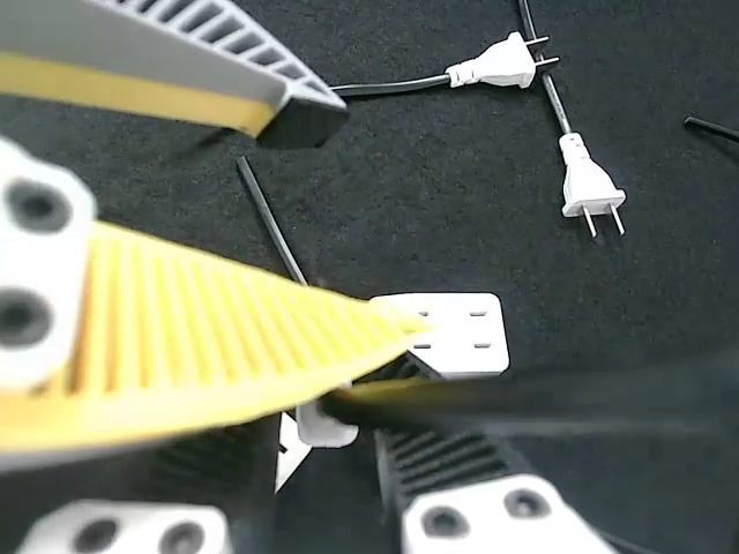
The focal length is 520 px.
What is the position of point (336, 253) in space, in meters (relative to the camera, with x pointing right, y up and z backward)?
(-0.011, 0.006, -0.211)

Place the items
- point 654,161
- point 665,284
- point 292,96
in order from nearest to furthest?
point 292,96, point 665,284, point 654,161

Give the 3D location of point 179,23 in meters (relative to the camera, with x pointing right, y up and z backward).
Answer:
(-0.029, 0.040, -0.085)

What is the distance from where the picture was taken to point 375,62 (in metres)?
0.247

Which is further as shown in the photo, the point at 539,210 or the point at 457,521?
the point at 539,210

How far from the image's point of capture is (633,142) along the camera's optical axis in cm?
25.2

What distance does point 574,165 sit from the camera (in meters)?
0.235

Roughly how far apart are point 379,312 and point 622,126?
22.2cm

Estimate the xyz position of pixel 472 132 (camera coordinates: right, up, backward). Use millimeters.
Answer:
(50, 63, -241)

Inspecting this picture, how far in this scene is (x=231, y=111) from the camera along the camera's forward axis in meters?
0.101

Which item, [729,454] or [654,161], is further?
[654,161]

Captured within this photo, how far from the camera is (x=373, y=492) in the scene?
0.181m

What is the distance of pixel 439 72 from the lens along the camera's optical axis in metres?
0.251

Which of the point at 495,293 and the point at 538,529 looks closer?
the point at 538,529

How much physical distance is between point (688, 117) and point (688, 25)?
2.54 inches

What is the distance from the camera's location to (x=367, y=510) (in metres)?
0.179

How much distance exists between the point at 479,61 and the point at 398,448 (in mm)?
208

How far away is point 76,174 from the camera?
0.207m

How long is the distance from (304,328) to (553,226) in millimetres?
183

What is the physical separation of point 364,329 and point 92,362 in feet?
0.133

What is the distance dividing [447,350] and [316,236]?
0.230 feet

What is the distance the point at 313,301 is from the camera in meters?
0.078

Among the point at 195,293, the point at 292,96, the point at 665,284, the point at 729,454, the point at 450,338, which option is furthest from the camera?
the point at 665,284
